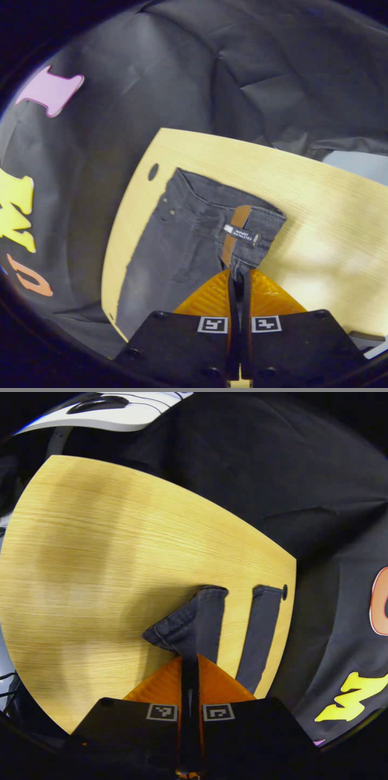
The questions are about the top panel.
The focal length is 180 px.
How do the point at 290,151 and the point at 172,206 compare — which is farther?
the point at 290,151

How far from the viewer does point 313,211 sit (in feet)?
0.528

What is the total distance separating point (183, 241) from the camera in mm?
294

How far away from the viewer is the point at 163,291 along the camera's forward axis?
30.2 centimetres

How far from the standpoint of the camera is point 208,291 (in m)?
0.098

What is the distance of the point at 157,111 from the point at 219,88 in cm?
29.2

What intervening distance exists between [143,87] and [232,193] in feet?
1.828

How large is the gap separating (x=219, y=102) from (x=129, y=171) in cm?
48.9

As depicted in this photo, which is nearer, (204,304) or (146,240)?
(204,304)

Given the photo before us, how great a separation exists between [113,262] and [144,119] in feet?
1.976

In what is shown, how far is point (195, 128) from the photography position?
651 millimetres

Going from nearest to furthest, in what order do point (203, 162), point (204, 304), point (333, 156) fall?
point (204, 304) < point (203, 162) < point (333, 156)

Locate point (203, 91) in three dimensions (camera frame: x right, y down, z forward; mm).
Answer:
(10, -451, 571)

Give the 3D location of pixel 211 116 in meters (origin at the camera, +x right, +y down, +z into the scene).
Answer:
(0.057, -0.364, 0.648)

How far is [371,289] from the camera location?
7.9cm

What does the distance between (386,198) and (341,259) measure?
0.096m

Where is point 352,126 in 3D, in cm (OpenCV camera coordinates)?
(75.5, -40.7, 52.6)

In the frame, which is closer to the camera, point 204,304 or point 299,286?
point 204,304

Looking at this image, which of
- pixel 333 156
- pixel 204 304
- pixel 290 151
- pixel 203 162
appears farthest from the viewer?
pixel 290 151

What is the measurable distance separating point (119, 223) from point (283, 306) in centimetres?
62.9

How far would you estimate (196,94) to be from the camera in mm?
569

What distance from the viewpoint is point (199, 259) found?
25.4 cm

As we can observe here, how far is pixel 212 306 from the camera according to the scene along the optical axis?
7.9cm
